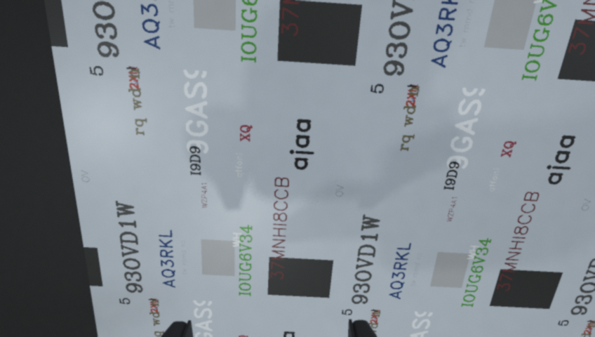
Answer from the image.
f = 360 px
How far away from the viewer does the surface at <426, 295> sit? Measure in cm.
17.5 centimeters
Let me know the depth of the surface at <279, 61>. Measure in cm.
13.8 centimeters
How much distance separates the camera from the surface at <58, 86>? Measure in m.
0.141 meters
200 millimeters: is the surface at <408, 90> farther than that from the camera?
no
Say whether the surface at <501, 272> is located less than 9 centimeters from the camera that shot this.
no
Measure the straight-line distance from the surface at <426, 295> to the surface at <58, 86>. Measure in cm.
18.4 centimeters
